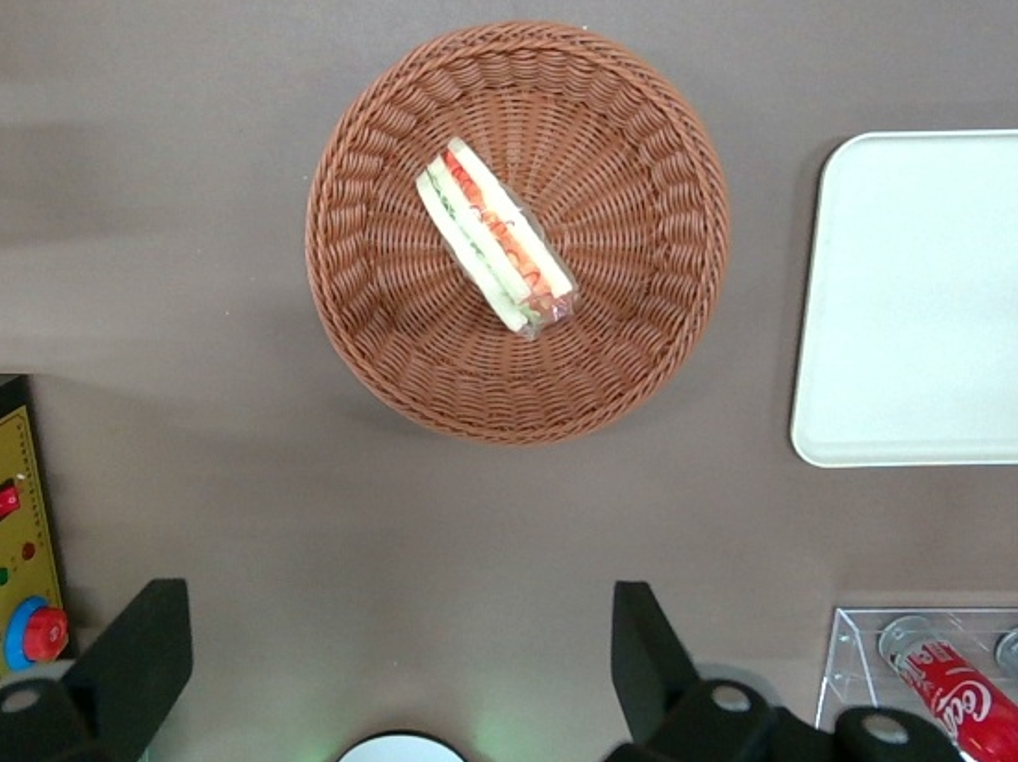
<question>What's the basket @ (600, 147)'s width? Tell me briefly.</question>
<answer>Just about 28.8 centimeters.</answer>
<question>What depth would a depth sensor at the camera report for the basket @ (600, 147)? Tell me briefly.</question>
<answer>51.5 centimeters.</answer>
